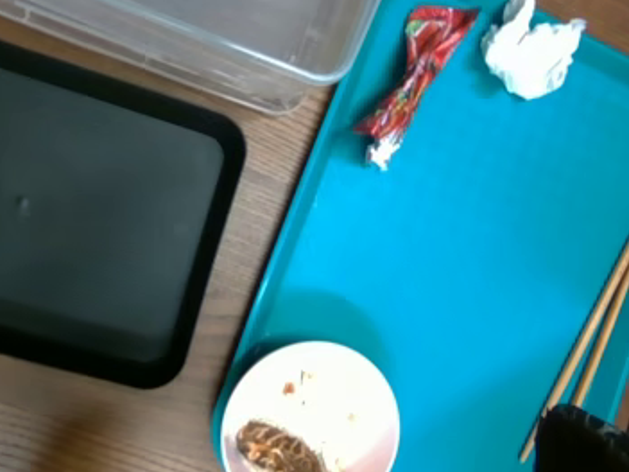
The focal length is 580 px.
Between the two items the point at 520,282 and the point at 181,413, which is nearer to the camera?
the point at 181,413

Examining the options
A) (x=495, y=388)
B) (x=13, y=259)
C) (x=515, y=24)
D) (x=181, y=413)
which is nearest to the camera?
(x=13, y=259)

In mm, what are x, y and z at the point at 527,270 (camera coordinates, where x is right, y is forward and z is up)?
(167, 479, -27)

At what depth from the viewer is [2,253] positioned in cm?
37.2

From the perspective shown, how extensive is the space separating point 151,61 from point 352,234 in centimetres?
19.0

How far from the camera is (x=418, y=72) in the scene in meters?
0.41

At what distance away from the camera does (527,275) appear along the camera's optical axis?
479 millimetres

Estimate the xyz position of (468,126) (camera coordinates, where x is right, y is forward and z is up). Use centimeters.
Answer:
(11.9, 46.4, 8.5)

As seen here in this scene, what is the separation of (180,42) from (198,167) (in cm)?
9.7

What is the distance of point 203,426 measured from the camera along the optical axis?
0.41m

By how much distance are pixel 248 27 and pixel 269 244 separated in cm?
15.8

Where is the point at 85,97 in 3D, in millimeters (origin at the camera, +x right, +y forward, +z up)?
(-158, 386, 95)

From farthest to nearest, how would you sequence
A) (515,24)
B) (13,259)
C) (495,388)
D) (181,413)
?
1. (495,388)
2. (515,24)
3. (181,413)
4. (13,259)

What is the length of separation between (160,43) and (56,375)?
0.23 meters

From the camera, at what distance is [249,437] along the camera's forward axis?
0.40 meters

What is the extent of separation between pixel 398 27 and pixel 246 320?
24.8 cm

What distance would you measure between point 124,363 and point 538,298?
323 millimetres

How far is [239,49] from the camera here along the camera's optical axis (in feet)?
1.02

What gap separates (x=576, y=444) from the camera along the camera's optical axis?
90 millimetres

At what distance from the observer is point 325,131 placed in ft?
1.38

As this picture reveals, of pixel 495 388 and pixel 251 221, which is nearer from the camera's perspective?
pixel 251 221

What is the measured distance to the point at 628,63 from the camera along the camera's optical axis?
19.14 inches

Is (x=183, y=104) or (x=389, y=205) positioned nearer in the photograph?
(x=183, y=104)
